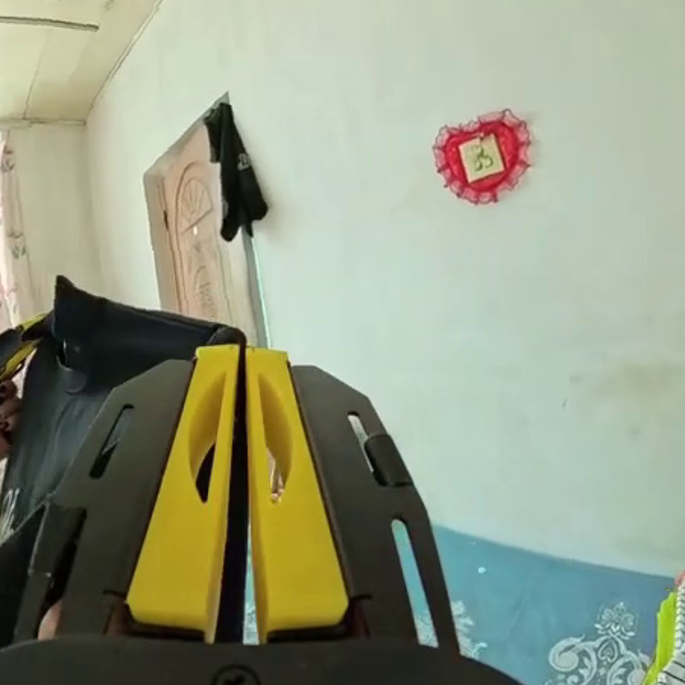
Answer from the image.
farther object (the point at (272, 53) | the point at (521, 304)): point at (272, 53)
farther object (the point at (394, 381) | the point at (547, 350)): point at (394, 381)
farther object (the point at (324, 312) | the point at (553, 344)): point at (324, 312)
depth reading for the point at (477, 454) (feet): 5.7
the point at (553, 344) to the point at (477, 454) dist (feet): 1.8
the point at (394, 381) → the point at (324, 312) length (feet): 1.8
